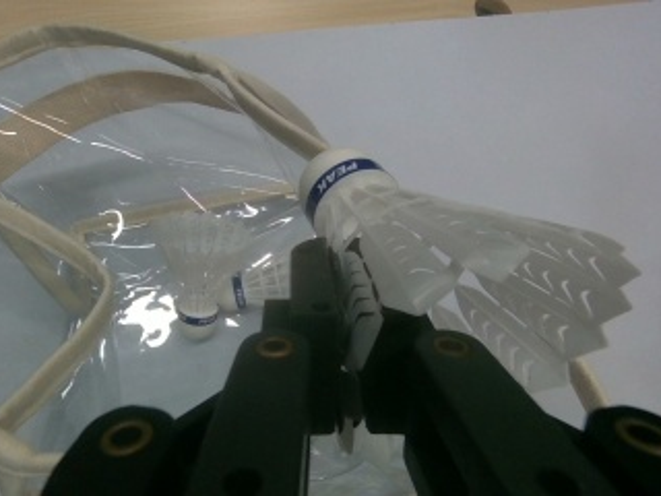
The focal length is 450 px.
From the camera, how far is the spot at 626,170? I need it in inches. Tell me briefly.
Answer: Looks like 18.9 inches.
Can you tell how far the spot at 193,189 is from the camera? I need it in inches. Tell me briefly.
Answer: Roughly 13.0 inches.
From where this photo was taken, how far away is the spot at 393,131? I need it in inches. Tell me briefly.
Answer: Somewhere near 15.9 inches.
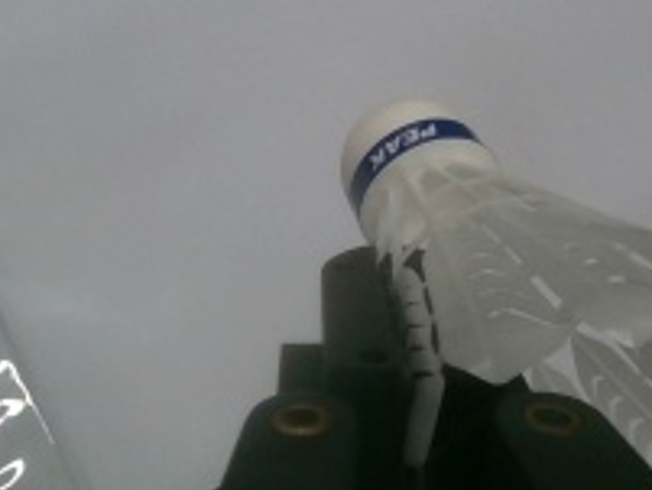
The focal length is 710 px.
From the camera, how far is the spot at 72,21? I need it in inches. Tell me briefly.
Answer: Looks like 13.6 inches.
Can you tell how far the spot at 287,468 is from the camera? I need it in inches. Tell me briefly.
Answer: Roughly 2.6 inches.
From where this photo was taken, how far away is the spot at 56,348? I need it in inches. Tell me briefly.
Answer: Somewhere near 11.6 inches.
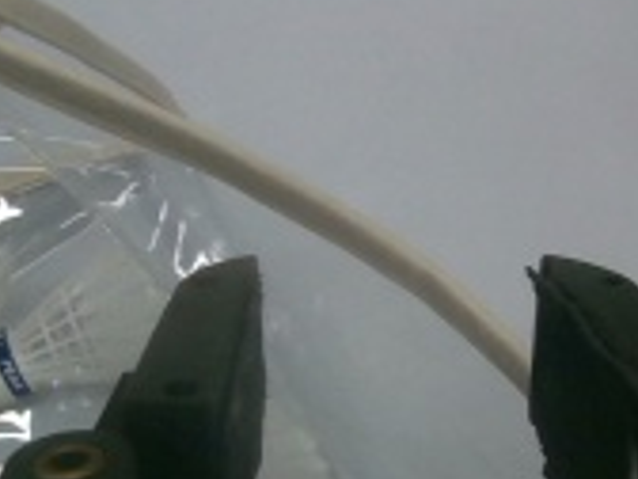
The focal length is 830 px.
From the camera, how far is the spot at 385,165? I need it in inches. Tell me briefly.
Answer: Looks like 15.5 inches.
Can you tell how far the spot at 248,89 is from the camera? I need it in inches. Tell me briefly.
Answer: Roughly 15.1 inches.
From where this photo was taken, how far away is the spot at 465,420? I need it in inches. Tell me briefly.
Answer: Somewhere near 14.2 inches.
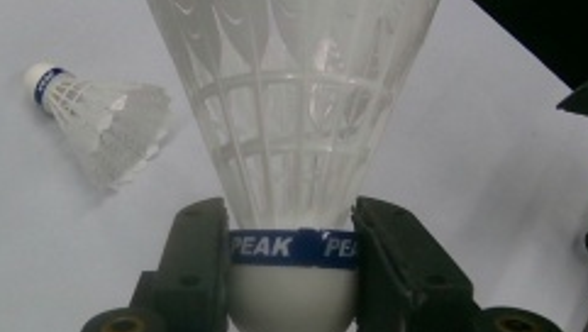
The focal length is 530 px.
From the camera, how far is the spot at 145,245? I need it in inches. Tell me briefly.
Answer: Looks like 11.3 inches.
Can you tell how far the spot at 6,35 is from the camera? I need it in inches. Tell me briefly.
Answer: Roughly 12.3 inches.
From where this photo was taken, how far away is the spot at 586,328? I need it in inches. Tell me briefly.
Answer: Somewhere near 15.8 inches.
